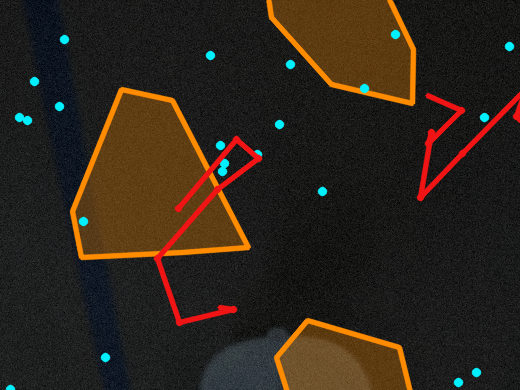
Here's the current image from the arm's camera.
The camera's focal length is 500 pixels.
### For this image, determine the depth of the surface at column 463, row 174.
About 14.2 cm.

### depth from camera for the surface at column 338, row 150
About 14.3 cm.

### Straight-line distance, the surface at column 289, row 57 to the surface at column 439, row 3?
About 3.9 cm.

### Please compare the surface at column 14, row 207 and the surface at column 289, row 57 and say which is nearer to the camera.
The surface at column 289, row 57.

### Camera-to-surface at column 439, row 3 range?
About 12.8 cm.

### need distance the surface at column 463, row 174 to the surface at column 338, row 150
About 3.6 cm.

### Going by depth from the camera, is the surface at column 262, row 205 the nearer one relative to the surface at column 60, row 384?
Yes.

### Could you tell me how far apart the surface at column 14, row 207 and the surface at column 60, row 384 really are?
About 7.1 cm.

